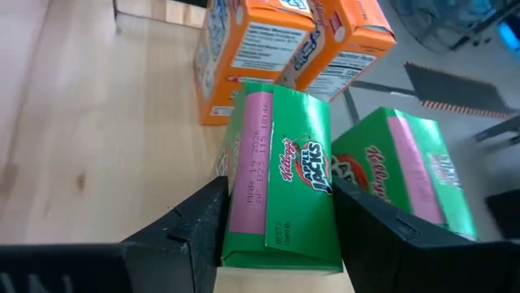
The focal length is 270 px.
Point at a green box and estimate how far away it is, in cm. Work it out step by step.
Pixel: (273, 159)
Endpoints: (269, 85), (282, 268)
Apparent size = sqrt((282 - 269)**2 + (268 - 85)**2) = 183 px
Real size ~ 6.9 cm
Distance from the camera = focal length * real size / apparent size = 270 * 6.9 / 183 = 10.2 cm
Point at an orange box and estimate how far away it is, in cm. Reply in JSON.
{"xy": [255, 31], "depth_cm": 14.4}
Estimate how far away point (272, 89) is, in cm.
10.9
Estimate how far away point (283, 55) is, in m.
0.17
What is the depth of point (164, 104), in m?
0.23
